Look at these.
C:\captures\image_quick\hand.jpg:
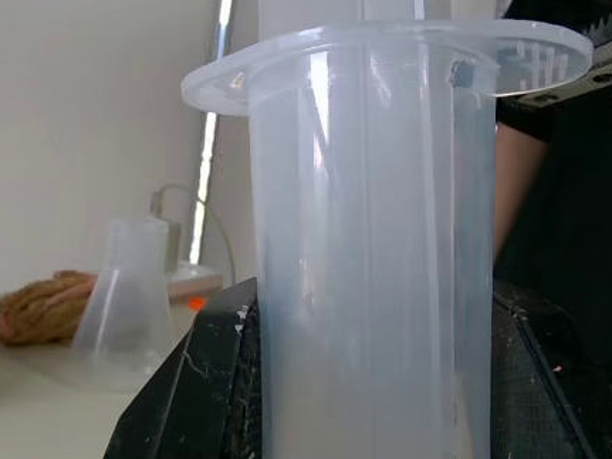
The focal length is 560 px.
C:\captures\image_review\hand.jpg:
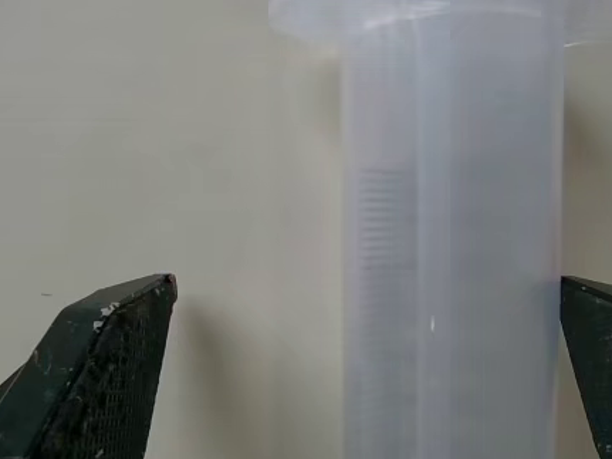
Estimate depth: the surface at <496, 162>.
0.09 m.

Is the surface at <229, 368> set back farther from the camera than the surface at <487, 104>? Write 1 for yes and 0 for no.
1

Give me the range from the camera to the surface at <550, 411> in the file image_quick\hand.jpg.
0.06 m.

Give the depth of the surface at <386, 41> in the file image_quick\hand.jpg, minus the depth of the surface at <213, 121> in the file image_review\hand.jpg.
-0.04 m.

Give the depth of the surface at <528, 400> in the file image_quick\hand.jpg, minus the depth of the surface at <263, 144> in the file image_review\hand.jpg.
-0.04 m.

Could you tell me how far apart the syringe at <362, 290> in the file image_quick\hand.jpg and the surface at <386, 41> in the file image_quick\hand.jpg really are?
0.03 m.

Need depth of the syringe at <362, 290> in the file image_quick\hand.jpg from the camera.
0.07 m.

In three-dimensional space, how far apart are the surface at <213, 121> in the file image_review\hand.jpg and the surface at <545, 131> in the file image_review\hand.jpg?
0.06 m.

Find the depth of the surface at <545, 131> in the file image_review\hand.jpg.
0.09 m.

